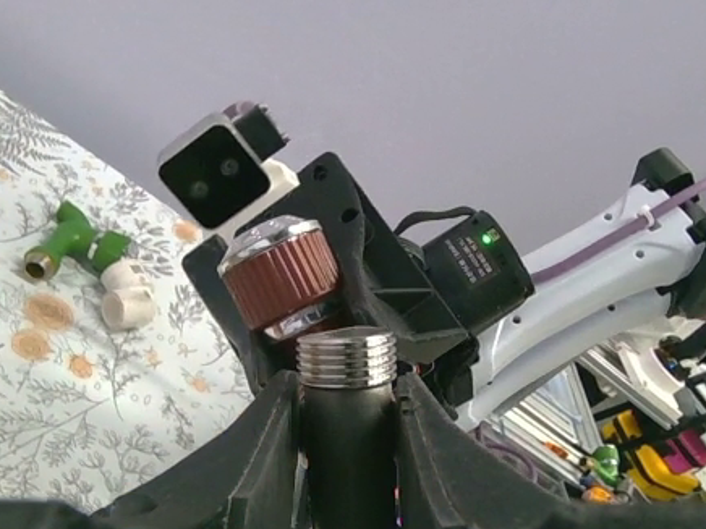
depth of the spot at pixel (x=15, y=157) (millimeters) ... 615
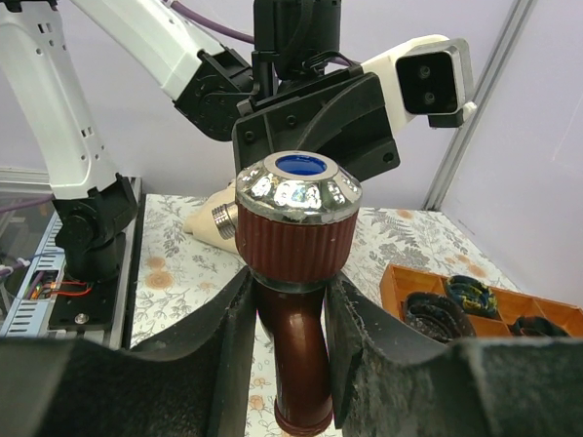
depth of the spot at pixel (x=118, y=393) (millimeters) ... 36
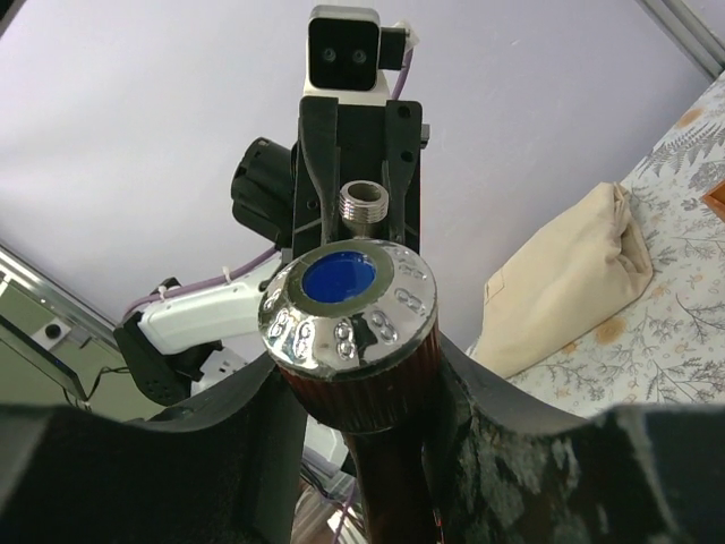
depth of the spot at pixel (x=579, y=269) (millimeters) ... 511
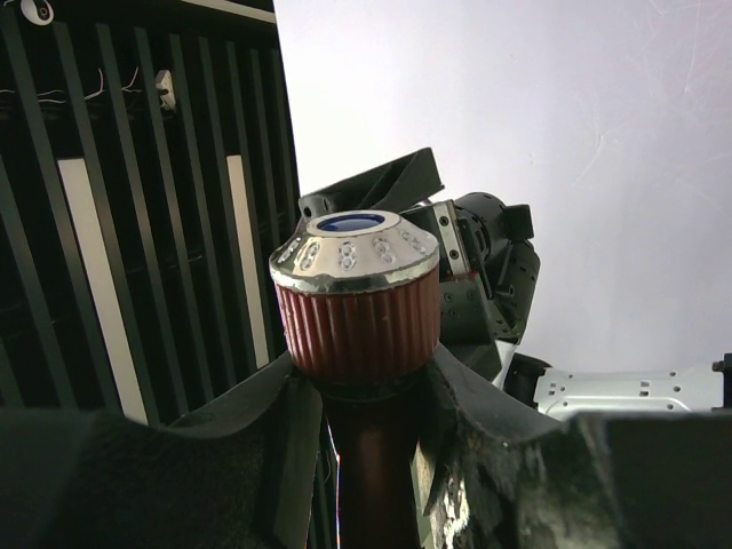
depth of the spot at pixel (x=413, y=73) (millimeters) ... 768
